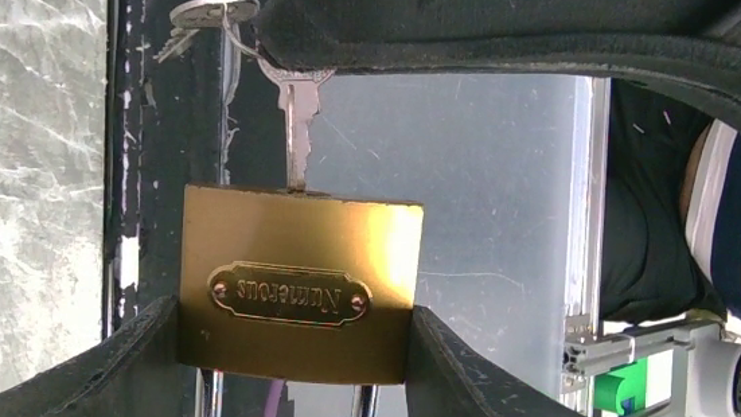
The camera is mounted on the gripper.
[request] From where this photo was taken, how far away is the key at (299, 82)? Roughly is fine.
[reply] Around 130 mm.
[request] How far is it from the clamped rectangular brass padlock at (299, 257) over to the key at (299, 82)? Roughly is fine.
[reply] Around 39 mm.
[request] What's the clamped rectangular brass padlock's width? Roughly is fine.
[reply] Around 54 mm.
